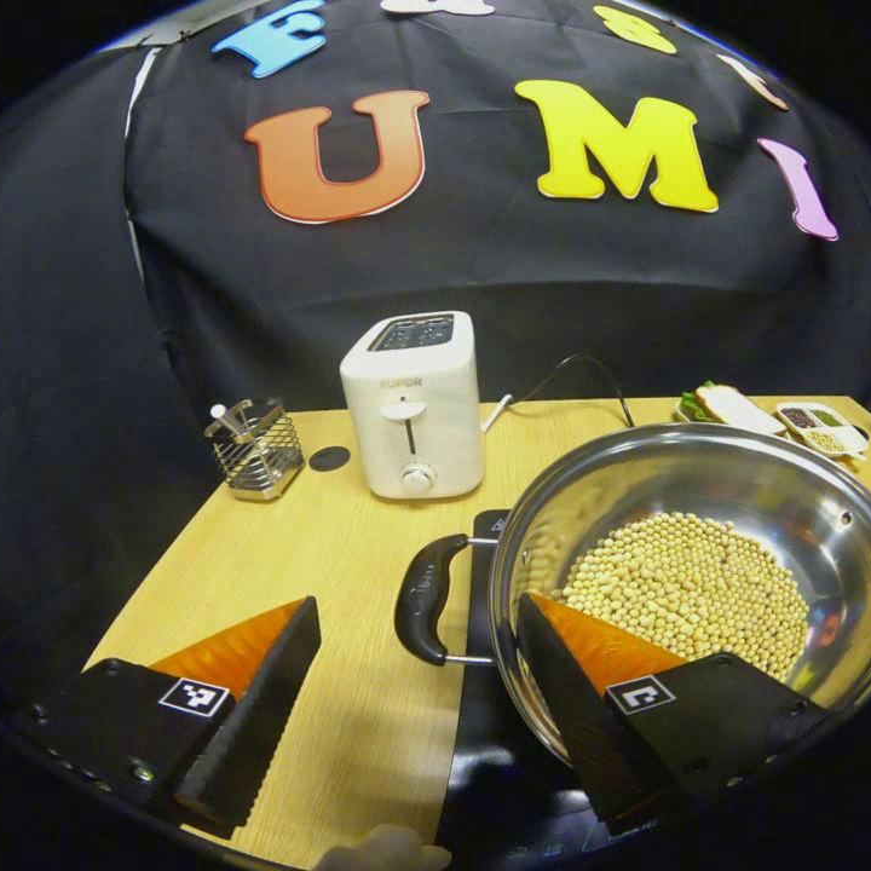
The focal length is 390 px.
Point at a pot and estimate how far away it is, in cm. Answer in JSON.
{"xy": [710, 469], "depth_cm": 22.2}
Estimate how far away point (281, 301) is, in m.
0.568
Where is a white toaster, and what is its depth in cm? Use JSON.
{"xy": [409, 367], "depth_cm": 30.6}
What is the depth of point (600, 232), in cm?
47.7
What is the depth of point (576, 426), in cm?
47.7
